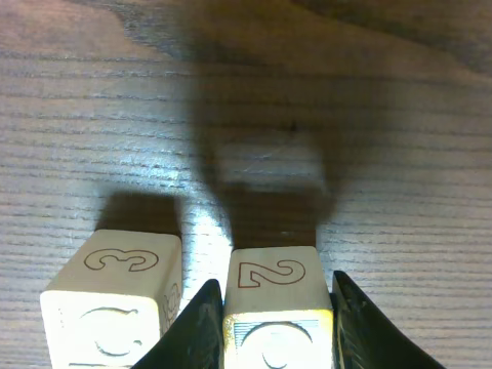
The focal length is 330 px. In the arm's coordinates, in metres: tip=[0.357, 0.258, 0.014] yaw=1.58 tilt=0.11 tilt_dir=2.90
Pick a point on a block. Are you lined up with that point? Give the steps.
Block: pixel (111, 297)
Spot straight below the gripper: (267, 305)
Offset right in the picture ≈ -0.040 m
Offset up in the picture ≈ 0.009 m
Picture right, in the arm's axes = (cos(yaw), sin(yaw)) = (cos(1.58), sin(1.58)) = (-0.009, 1.000)
Picture up, in the arm's axes = (-sin(yaw), cos(yaw)) = (-1.000, -0.009)
Move = offset right · picture right + offset up · picture up = -0.040 · (-0.009, 1.000) + 0.009 · (-1.000, -0.009) = (-0.009, -0.040) m
New position = tip + move = (0.357, 0.258) + (-0.009, -0.040) = (0.348, 0.218) m
Distance to move = √((-0.009)² + (-0.040)²) = 0.041 m
Lined up (within 0.02 m)? 0.041 ≥ 0.02, so no
